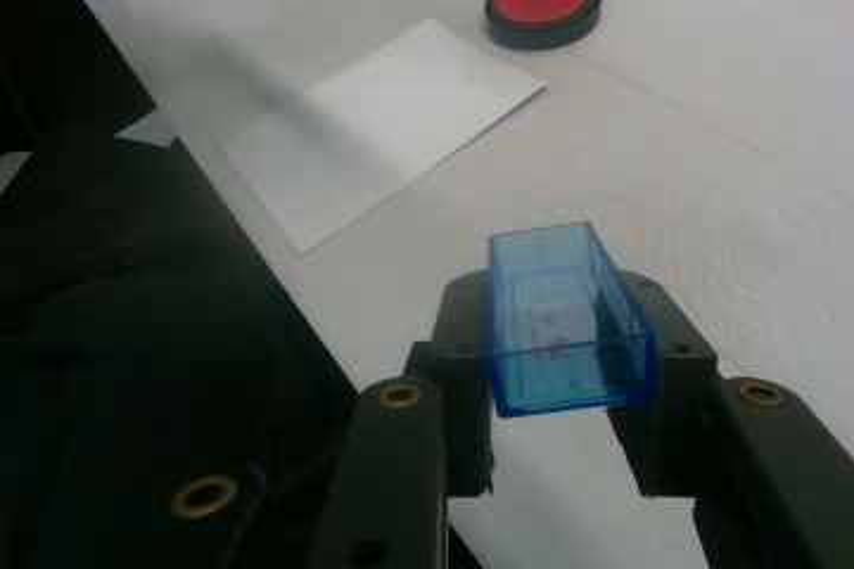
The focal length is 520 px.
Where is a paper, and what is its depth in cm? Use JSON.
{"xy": [340, 148], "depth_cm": 27.2}
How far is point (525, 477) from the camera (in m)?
0.171
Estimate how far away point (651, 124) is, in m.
0.251
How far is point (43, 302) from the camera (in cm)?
24.5
